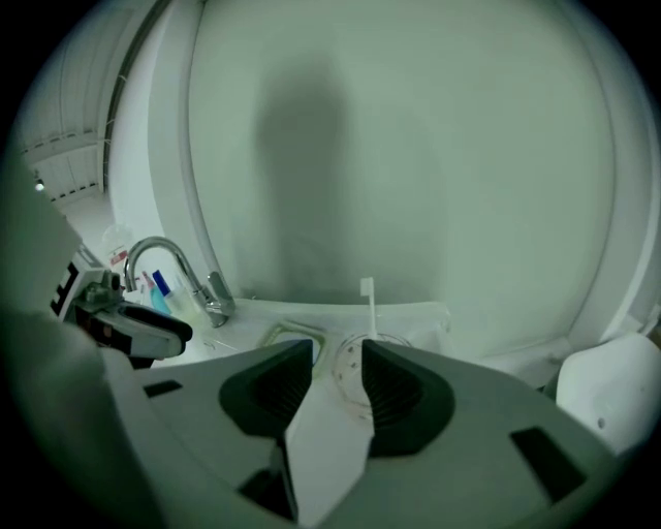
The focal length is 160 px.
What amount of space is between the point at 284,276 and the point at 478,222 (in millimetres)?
511

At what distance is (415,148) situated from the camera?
241 millimetres

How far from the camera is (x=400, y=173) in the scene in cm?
26.9

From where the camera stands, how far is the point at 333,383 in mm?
197

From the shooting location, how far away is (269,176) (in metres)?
0.342

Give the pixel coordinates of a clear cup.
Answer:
(350, 375)

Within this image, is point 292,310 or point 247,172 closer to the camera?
point 292,310

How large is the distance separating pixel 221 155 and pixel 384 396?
2.002 feet

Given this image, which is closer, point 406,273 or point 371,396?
point 371,396

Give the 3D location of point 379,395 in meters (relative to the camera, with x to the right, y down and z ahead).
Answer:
(0.025, 0.079, 0.075)

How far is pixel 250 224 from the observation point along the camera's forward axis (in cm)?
41.6

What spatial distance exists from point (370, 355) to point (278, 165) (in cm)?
40.8

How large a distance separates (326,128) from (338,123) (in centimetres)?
2.6

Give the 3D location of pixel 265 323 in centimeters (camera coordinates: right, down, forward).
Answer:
(-16.0, 13.8, 31.9)

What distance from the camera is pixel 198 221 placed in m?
0.478

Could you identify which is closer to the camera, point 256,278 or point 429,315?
point 429,315

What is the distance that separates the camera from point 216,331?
0.317 metres

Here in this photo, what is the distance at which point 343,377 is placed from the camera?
0.203m
